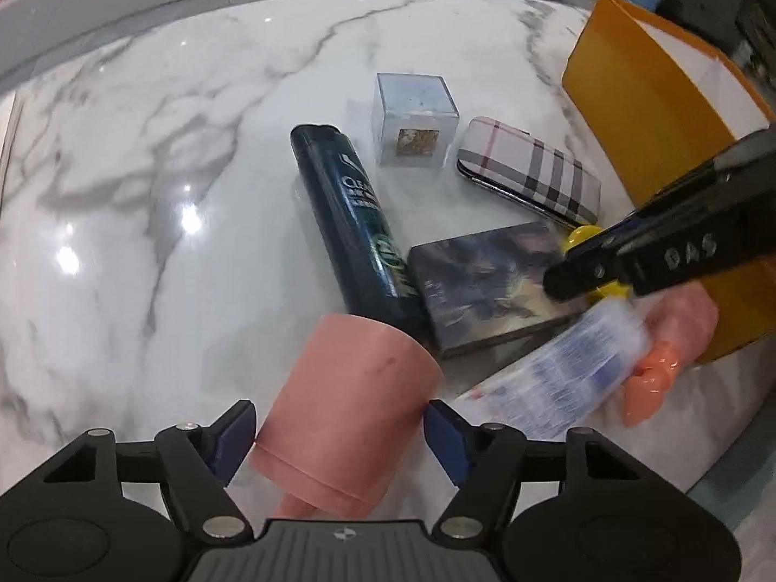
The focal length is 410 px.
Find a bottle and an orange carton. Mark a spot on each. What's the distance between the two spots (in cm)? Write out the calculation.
Bottle: pixel (359, 222), depth ≈ 20.3 cm
Orange carton: pixel (652, 114), depth ≈ 20.6 cm
Offset across the image ≈ 24.1 cm
Depth offset = 20.6 - 20.3 = 0.3 cm
Straight-line distance = sqrt(offset across the image^2 + depth offset^2) = sqrt(24.1^2 + 0.3^2) = 24.1 cm
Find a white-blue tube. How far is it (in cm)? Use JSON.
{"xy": [559, 374], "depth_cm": 16.6}
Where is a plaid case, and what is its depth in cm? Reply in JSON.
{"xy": [532, 173], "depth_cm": 23.1}
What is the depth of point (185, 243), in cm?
23.2
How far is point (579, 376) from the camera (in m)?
0.164
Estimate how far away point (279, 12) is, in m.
0.344
